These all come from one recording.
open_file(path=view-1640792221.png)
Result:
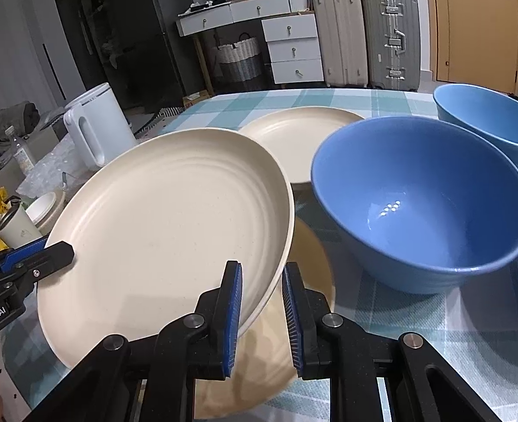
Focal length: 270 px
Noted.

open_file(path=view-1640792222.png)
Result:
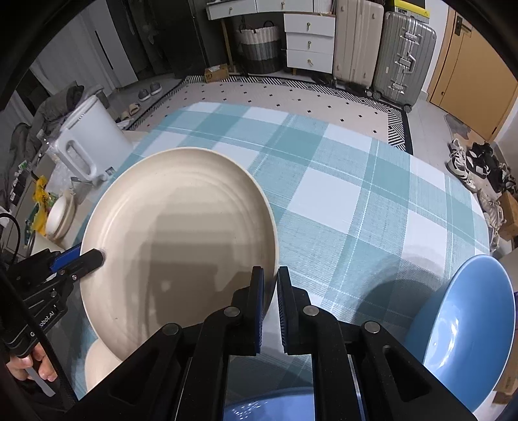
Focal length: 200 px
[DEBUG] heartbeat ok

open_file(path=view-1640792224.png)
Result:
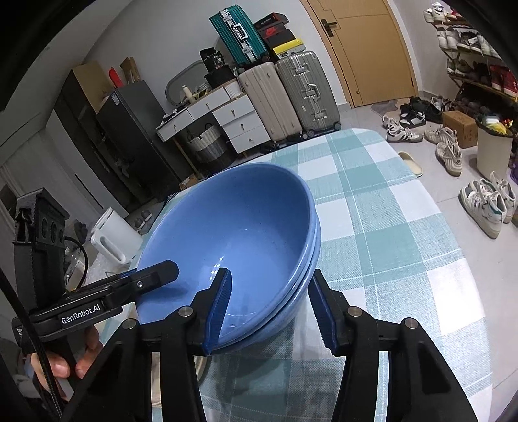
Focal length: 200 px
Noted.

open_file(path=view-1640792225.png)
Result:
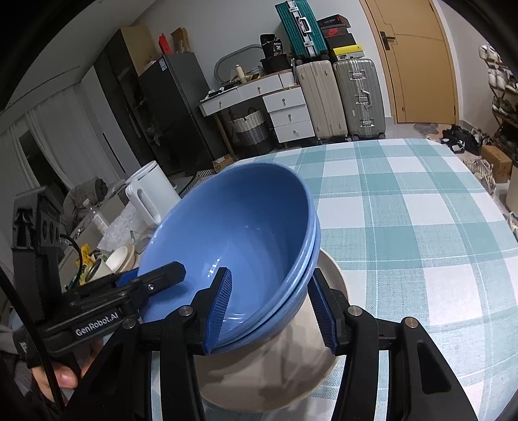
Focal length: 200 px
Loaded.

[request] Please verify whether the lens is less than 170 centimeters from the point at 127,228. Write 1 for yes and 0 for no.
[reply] 1
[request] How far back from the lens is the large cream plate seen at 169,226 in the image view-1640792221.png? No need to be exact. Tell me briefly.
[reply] Close to 20 centimeters.
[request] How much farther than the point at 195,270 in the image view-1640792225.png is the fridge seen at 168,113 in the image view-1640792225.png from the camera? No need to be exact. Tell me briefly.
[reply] Just about 168 centimeters.
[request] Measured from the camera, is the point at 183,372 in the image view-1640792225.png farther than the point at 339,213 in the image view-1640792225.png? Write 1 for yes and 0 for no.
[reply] 0
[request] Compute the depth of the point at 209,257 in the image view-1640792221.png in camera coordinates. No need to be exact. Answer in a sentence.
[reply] The point at 209,257 in the image view-1640792221.png sits about 18 centimeters away.
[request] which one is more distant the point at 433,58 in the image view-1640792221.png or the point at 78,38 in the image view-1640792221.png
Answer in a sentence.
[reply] The point at 78,38 in the image view-1640792221.png is further.
